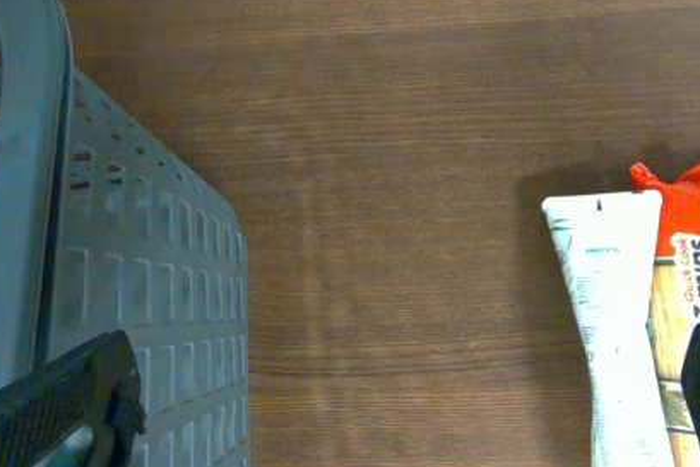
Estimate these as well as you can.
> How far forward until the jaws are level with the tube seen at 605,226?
246 millimetres along the approach axis.
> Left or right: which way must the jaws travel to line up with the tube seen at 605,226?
Hmm, right.
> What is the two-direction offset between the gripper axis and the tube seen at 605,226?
Go 127 millimetres to the right and 131 millimetres down.
